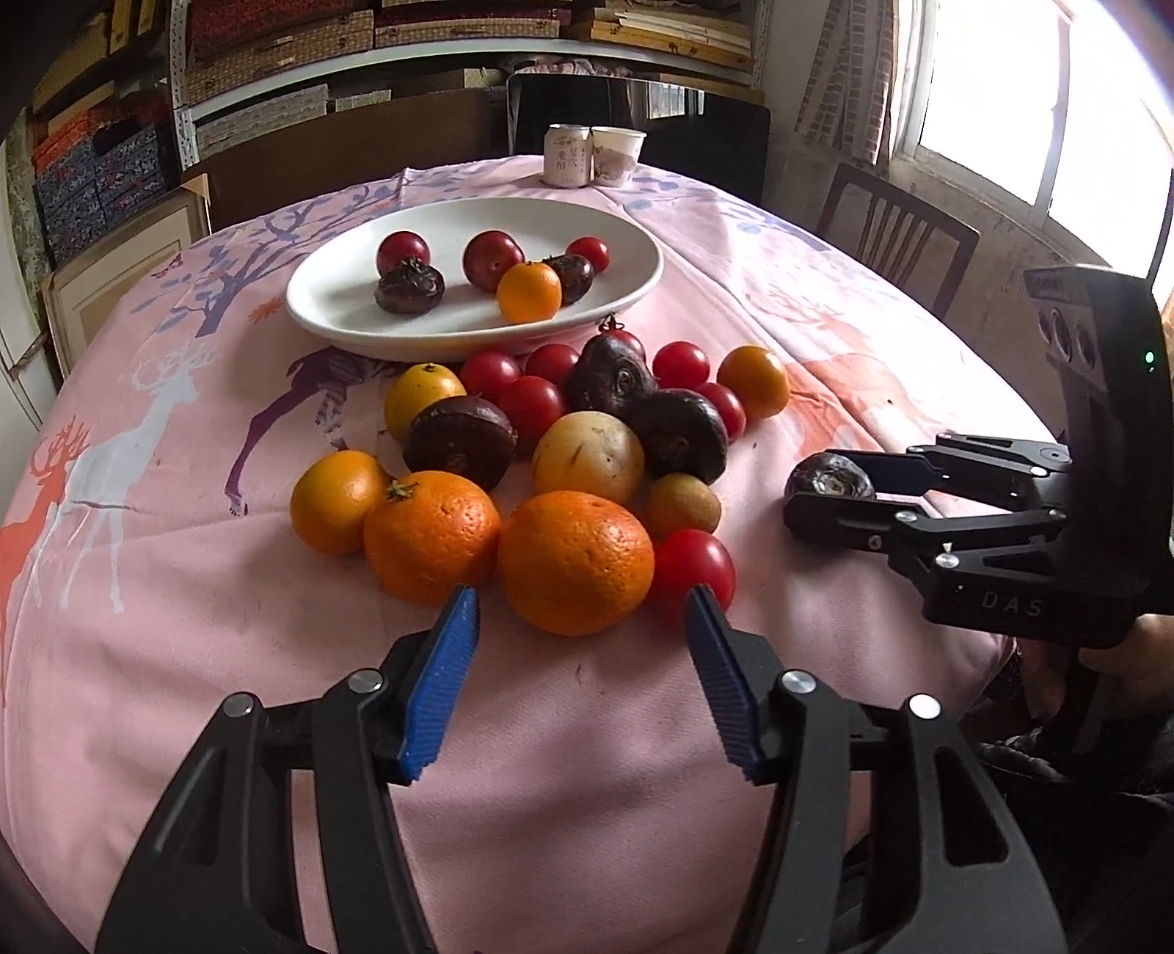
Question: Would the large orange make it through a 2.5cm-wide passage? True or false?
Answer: False

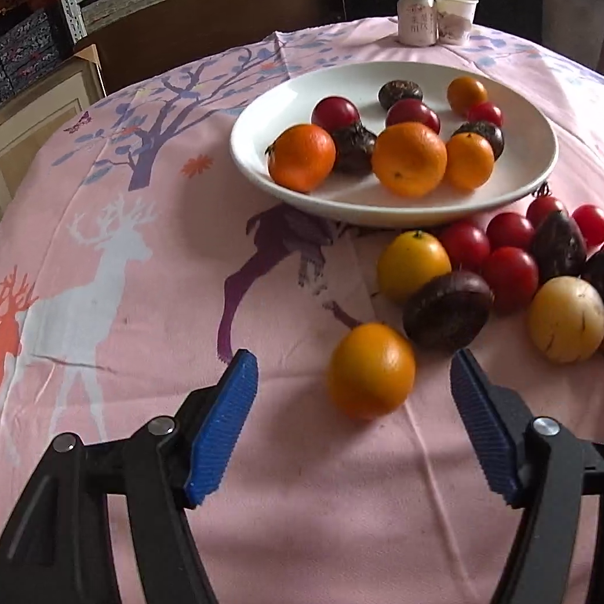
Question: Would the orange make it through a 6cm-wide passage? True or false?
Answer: True

